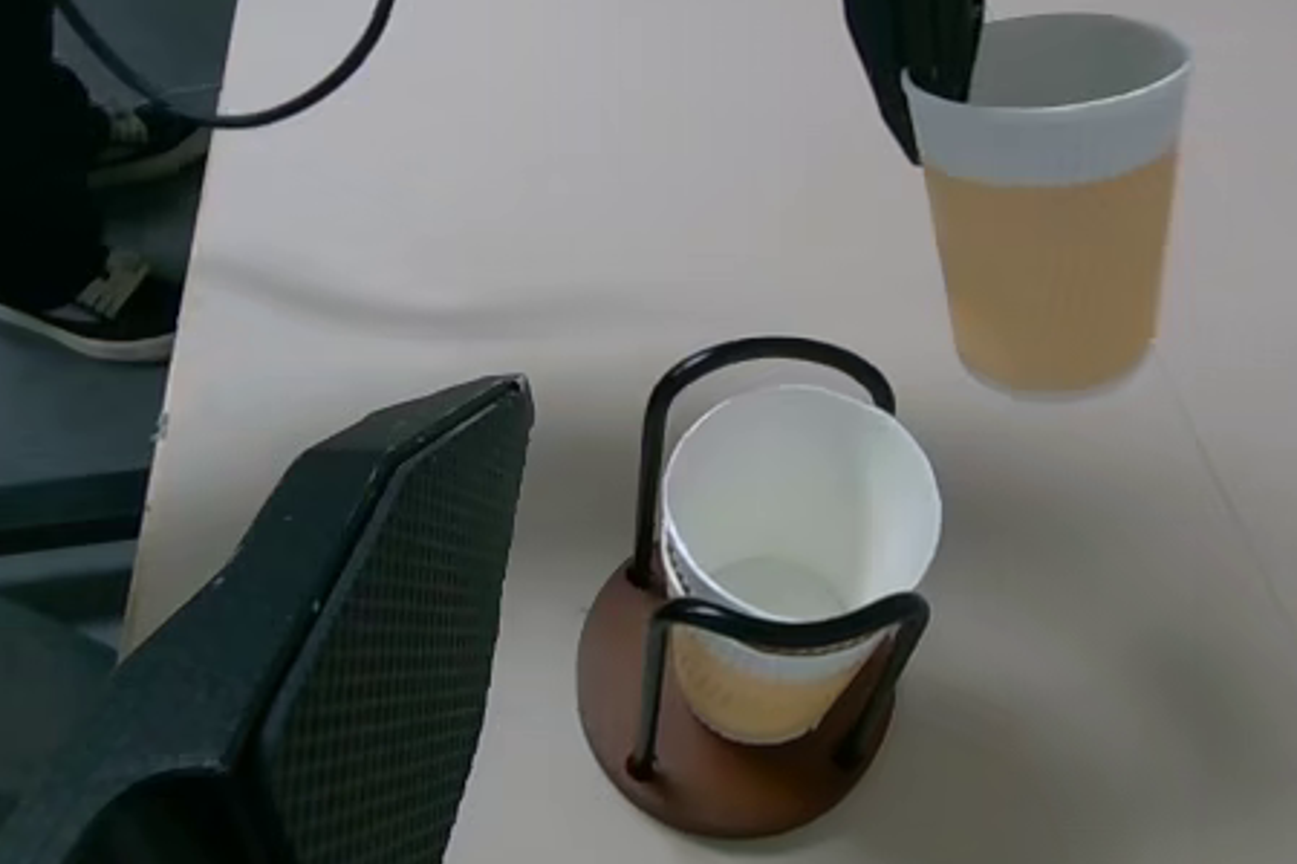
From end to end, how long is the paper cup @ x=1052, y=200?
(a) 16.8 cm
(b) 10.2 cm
b

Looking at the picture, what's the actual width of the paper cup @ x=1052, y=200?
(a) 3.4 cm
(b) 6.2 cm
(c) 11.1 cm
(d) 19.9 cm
b

